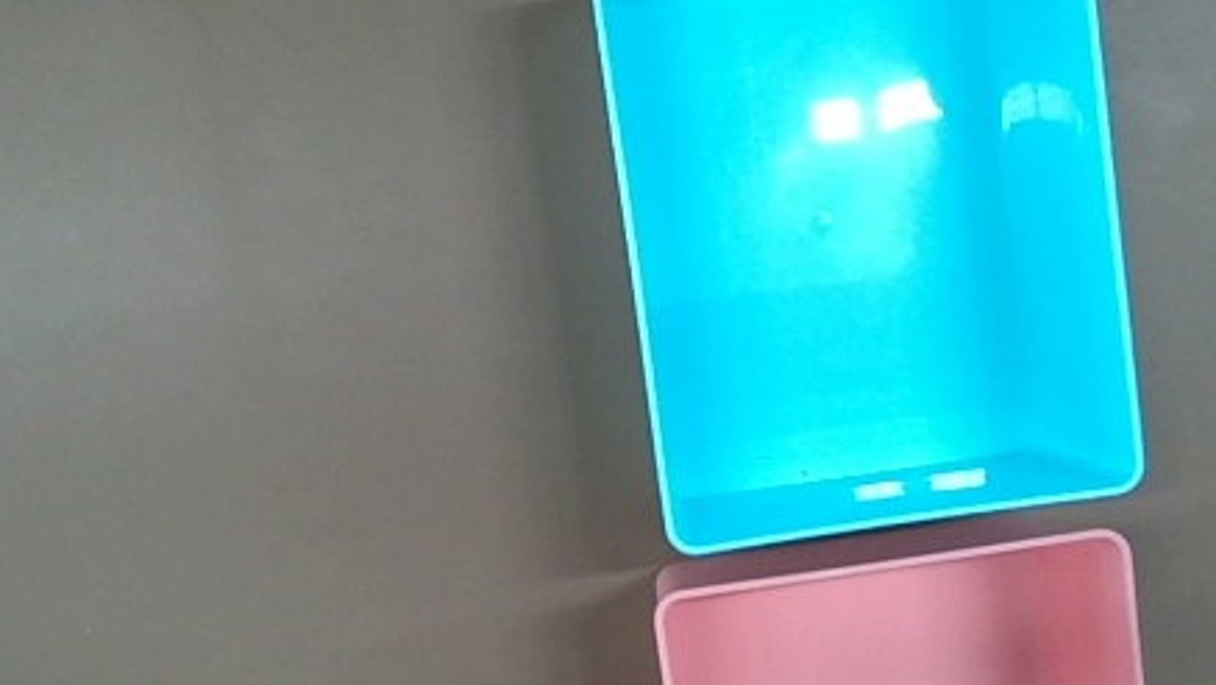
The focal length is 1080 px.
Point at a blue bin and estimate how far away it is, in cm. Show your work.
Position in the image: (855, 93)
Edge pixels: (627, 230), (1110, 164)
Size in the image = sqrt((1110 - 627)**2 + (230 - 164)**2) = 487 px
Physical size ~ 25.4 cm
Depth = focal length * physical size / size in the image = 1080 * 25.4 / 487 = 56.3 cm
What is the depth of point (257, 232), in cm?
63.1
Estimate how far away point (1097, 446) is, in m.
0.565
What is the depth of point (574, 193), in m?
0.627
